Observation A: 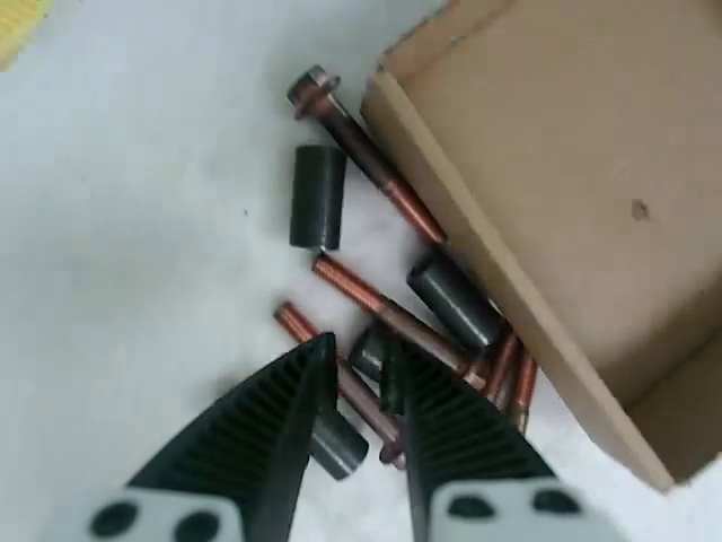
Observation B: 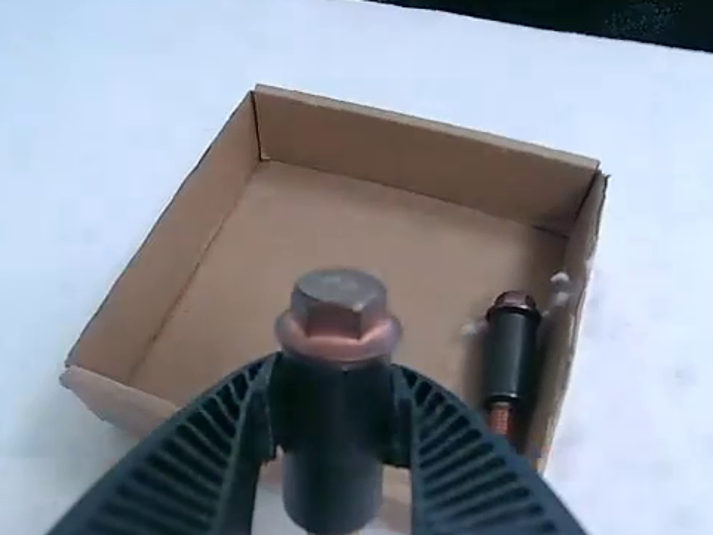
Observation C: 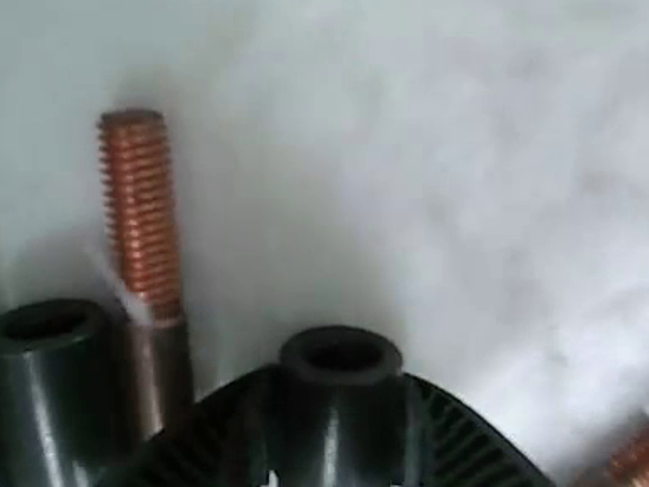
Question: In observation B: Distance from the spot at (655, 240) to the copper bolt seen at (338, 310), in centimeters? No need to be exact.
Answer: 22

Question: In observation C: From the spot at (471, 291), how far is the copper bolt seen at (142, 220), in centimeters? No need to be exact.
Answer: 5

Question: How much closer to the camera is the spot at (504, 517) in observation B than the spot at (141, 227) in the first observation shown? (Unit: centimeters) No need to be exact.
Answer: 9

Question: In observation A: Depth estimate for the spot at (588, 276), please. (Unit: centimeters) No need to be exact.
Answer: 20

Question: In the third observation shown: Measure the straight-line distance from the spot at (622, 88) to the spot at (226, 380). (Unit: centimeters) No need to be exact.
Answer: 8

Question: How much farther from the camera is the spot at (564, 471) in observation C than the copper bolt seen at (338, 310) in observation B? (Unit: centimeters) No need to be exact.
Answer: 2

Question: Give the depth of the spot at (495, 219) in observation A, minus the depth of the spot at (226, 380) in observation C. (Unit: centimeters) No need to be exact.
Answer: 7

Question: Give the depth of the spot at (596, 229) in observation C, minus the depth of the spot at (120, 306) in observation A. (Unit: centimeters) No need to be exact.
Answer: -6

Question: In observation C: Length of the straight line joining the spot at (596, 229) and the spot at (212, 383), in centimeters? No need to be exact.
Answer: 7

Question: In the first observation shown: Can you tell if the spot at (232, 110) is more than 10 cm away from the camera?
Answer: Yes.

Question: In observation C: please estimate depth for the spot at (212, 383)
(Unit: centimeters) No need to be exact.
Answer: 13

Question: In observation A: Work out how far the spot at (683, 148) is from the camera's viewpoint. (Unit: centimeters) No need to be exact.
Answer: 20

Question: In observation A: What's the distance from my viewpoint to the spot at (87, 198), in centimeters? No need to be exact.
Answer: 18

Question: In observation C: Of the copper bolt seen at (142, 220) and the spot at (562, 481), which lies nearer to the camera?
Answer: copper bolt seen at (142, 220)

